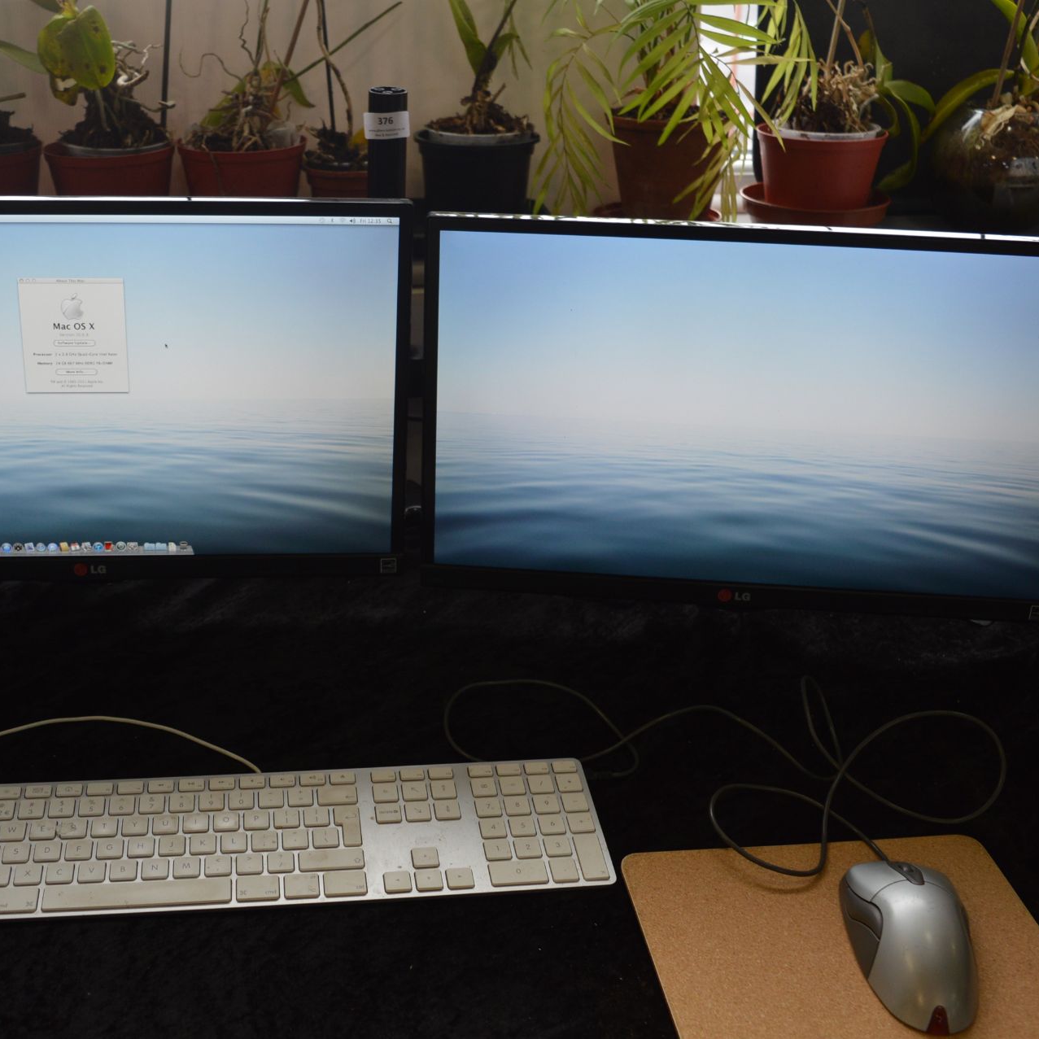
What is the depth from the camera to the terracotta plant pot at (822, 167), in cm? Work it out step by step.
Edges: (757, 134), (886, 139)
Actual span parallel to the image plane ~ 14.7 cm
Span in pixels = sqrt((886 - 757)**2 + (139 - 134)**2) = 129 px
Focal length ~ 1130 px
Depth = focal length * actual span / span in pixels = 1130 * 14.7 / 129 = 128.8 cm
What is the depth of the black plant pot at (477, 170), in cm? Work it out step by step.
Edges: (415, 139), (539, 139)
Actual span parallel to the image plane ~ 14.1 cm
Span in pixels = 539 - 415 = 124 px
Depth = focal length * actual span / span in pixels = 1130 * 14.1 / 124 = 128.5 cm
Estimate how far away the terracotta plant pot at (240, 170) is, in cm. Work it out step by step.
Edges: (182, 170), (300, 170)
Actual span parallel to the image plane ~ 13.4 cm
Span in pixels = 300 - 182 = 118 px
Depth = focal length * actual span / span in pixels = 1130 * 13.4 / 118 = 128.3 cm
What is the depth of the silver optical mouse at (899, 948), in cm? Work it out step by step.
Edges: (896, 862), (931, 1034)
Actual span parallel to the image plane ~ 11.2 cm
Span in pixels = sqrt((931 - 896)**2 + (1034 - 862)**2) = 176 px
Depth = focal length * actual span / span in pixels = 1130 * 11.2 / 176 = 71.9 cm
